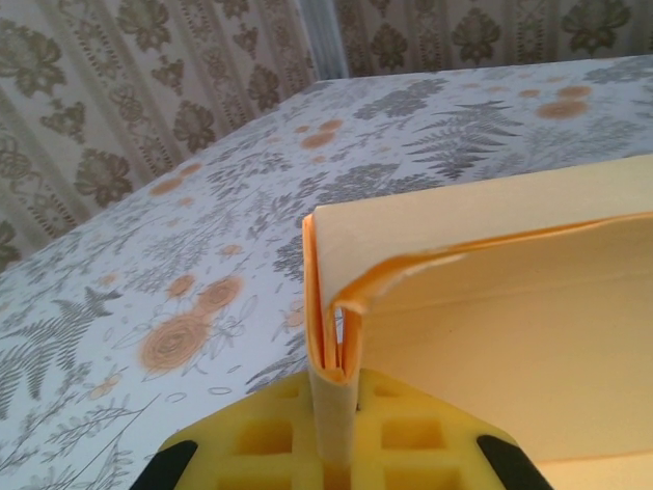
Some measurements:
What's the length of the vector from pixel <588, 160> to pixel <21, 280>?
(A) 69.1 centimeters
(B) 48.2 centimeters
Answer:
(B) 48.2 centimeters
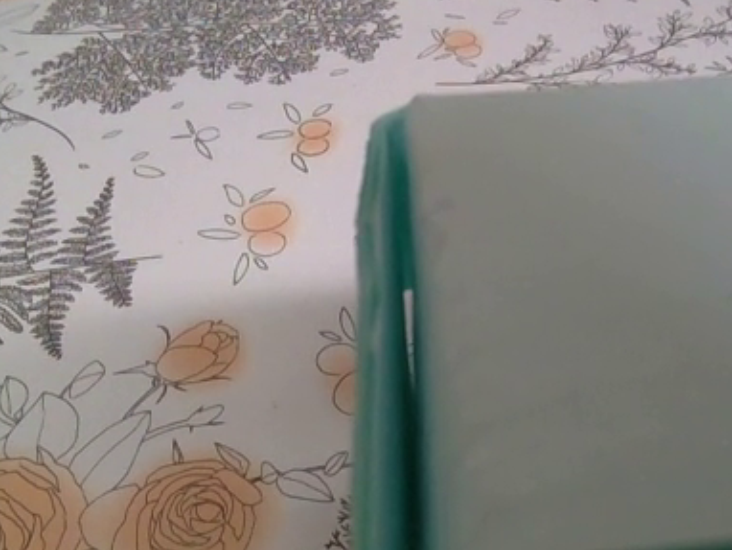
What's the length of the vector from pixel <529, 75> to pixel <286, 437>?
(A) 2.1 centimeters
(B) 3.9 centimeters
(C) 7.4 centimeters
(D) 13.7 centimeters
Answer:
(D) 13.7 centimeters
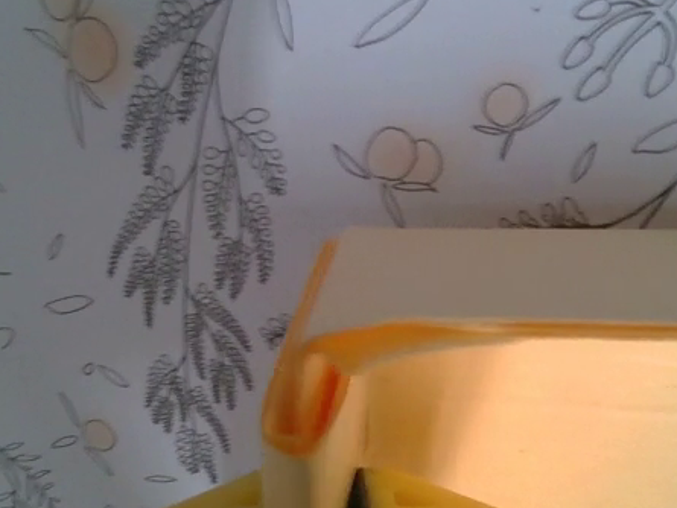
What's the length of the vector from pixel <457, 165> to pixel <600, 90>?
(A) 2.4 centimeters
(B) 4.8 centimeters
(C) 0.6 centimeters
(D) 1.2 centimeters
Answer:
(A) 2.4 centimeters
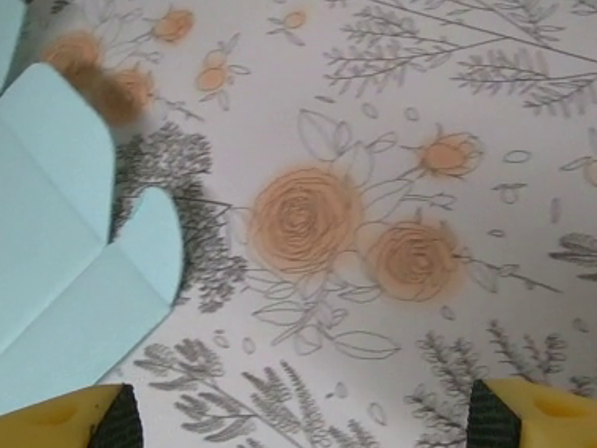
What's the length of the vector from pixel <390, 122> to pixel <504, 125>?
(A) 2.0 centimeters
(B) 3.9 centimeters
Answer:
(B) 3.9 centimeters
